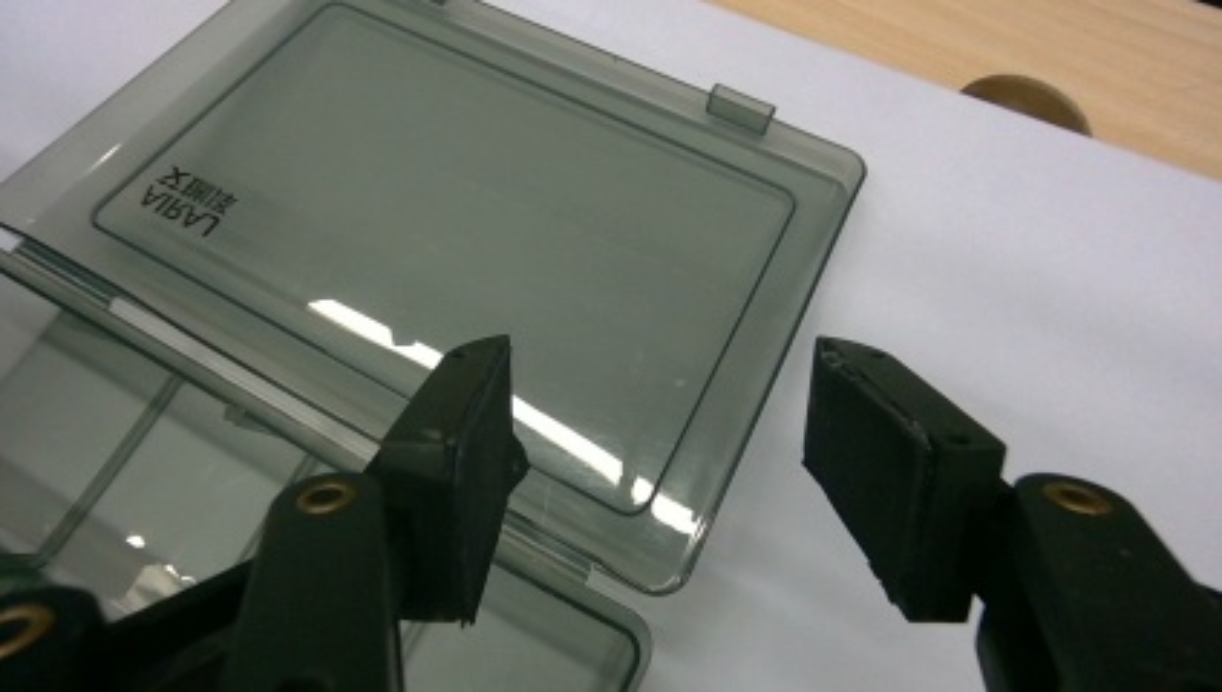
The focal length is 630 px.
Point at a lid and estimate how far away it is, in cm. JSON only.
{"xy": [384, 180], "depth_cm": 19.5}
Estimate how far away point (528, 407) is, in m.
0.17
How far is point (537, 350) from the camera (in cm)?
17.6
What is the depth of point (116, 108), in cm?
20.2
